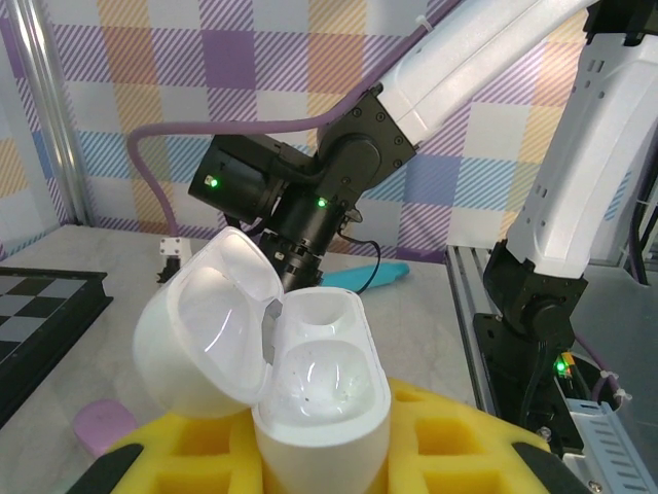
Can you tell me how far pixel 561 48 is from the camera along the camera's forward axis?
1.902 ft

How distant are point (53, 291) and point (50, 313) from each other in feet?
0.158

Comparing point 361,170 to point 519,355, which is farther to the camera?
point 519,355

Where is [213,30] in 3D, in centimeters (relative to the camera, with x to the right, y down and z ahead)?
(-17.7, -35.1, 64.6)

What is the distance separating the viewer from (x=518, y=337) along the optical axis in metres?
0.416

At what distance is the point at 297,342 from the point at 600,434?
45.0 centimetres

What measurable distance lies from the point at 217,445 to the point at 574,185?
35.2 cm

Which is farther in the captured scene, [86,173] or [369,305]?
[86,173]

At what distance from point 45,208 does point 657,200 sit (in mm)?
1057

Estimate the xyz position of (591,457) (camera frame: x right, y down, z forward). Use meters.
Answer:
(0.245, 0.191, 0.365)

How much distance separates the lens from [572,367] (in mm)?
464

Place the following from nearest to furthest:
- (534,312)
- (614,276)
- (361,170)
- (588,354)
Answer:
(361,170)
(534,312)
(588,354)
(614,276)

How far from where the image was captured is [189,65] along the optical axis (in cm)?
67.6

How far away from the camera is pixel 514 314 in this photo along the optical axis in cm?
37.7

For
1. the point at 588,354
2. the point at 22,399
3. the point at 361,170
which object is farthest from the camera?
the point at 588,354

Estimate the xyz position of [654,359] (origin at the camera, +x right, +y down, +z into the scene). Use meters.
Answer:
(0.400, 0.134, 0.483)

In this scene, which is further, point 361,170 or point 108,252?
point 108,252

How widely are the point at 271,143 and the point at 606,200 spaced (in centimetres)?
27.8

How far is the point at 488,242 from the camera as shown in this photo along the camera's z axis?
728 millimetres

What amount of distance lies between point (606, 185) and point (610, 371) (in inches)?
10.26

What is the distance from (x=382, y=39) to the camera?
61.3 centimetres

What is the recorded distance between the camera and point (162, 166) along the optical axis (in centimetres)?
76.9

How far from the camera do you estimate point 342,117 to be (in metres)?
0.285
